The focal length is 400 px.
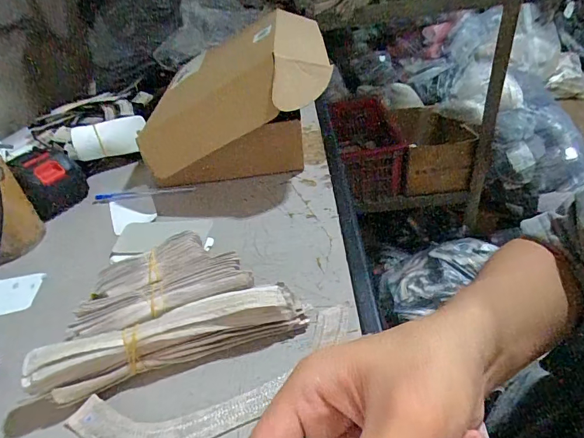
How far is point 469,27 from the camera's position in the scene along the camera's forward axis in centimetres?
181.6

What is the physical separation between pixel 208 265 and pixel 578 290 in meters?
0.301

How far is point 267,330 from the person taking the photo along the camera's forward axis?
31.6cm

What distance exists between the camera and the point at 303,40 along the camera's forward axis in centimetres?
85.1

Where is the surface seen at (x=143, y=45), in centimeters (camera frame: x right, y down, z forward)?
(-26.2, -30.5, 69.5)

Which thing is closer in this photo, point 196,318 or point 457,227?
point 196,318

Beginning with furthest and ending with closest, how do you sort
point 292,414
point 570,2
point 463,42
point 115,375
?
point 570,2
point 463,42
point 115,375
point 292,414

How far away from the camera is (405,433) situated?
15.4cm

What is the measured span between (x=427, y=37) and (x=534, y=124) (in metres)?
1.082

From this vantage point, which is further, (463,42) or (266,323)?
(463,42)

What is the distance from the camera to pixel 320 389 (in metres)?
0.184

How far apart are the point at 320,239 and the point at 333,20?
0.660 meters

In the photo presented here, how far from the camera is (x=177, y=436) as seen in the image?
0.264 meters

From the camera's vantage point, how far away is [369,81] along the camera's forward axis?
2.014m

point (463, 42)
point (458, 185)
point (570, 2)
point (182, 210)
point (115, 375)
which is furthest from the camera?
point (570, 2)

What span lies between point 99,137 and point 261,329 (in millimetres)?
416

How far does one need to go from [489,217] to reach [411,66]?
44.94 inches

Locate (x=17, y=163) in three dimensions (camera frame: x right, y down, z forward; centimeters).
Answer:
(-34.1, -6.9, 48.9)

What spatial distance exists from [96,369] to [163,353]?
47 mm

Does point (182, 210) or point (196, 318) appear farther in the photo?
point (182, 210)

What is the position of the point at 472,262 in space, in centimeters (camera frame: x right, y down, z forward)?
(47.9, 11.5, 106.1)

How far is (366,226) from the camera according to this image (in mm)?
1276

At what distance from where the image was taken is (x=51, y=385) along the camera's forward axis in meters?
0.275
